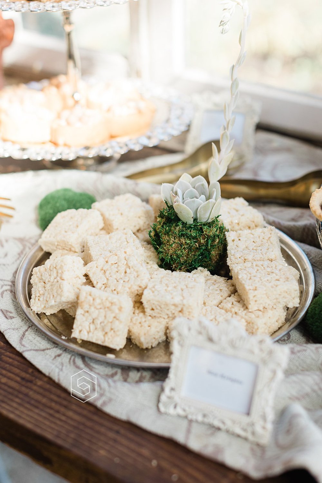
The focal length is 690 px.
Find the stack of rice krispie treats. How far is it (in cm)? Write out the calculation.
Pixel: (148, 291)
Endpoints: (34, 270), (297, 282)
Apparent size = sqrt((297 - 34)^2 + (282 - 270)^2) = 263 px
Real size ≈ 28.7 cm
Depth = focal length * real size / apparent size = 690 * 28.7 / 263 = 75.3 cm
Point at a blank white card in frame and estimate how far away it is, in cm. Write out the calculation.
Pixel: (219, 380)
Endpoints: (186, 366), (253, 393)
Apparent size = sqrt((253 - 186)^2 + (393 - 366)^2) = 72 px
Real size ≈ 6.7 cm
Depth = focal length * real size / apparent size = 690 * 6.7 / 72 = 64.2 cm
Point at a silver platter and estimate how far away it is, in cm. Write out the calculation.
Pixel: (131, 350)
Endpoints: (34, 324), (312, 295)
Apparent size = sqrt((312 - 34)^2 + (324 - 295)^2) = 280 px
Real size ≈ 30.2 cm
Depth = focal length * real size / apparent size = 690 * 30.2 / 280 = 74.4 cm
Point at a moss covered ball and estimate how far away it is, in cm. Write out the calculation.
Pixel: (188, 242)
Endpoints: (149, 231), (226, 255)
Apparent size = sqrt((226 - 149)^2 + (255 - 231)^2) = 81 px
Real size ≈ 9.1 cm
Depth = focal length * real size / apparent size = 690 * 9.1 / 81 = 77.5 cm
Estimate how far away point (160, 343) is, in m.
0.728
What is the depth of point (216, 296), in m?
0.756
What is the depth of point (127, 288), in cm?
73.7
